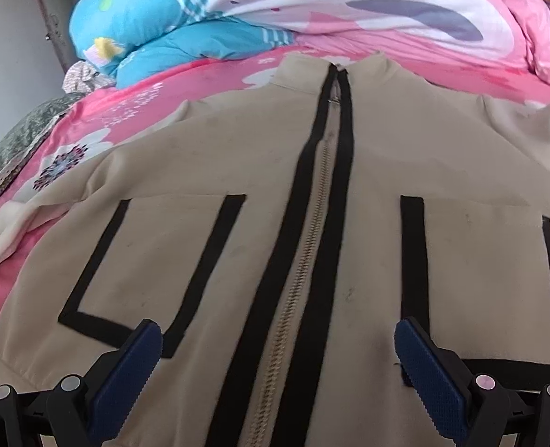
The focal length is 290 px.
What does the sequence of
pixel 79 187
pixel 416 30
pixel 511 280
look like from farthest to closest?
pixel 416 30
pixel 79 187
pixel 511 280

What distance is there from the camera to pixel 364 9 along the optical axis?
0.389 meters

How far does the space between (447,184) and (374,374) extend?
0.148 m

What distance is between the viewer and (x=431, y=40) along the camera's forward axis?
0.389m

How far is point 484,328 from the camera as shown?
0.115 metres

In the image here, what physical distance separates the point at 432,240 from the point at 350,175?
3.00 inches

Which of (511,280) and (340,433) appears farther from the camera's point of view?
(511,280)

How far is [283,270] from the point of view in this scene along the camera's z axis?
15.9 centimetres

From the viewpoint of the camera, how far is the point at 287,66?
35.3cm

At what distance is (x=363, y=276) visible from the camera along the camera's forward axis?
15.0 centimetres

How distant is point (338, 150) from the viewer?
0.224 metres

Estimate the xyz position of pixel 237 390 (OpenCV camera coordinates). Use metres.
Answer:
(-0.018, 0.079, 0.118)

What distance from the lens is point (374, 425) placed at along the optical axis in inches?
3.84

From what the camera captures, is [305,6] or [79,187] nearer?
[79,187]

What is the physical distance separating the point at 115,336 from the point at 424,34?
605 mm

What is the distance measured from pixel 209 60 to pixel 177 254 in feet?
1.819

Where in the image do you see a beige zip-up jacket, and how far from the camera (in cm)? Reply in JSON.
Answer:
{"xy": [366, 217], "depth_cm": 17.5}

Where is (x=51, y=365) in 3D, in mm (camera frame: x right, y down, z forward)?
(-156, 94, 134)
